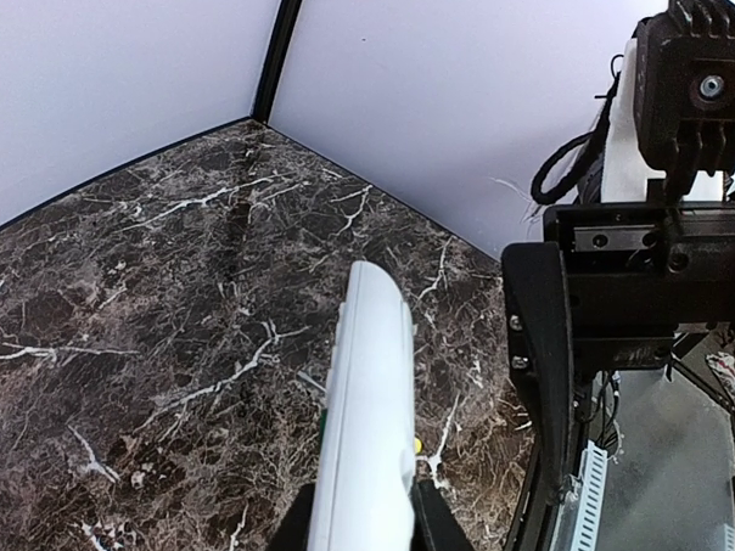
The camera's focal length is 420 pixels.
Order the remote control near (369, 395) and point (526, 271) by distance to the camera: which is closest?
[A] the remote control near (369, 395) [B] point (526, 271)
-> [A]
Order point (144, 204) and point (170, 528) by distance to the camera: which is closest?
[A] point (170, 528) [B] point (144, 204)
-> [A]
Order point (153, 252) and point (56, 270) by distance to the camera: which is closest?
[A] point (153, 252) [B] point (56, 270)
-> [B]
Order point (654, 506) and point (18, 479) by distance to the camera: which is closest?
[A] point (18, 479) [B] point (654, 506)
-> [A]
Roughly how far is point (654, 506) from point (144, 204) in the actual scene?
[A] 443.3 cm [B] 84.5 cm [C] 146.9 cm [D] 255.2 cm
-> [B]
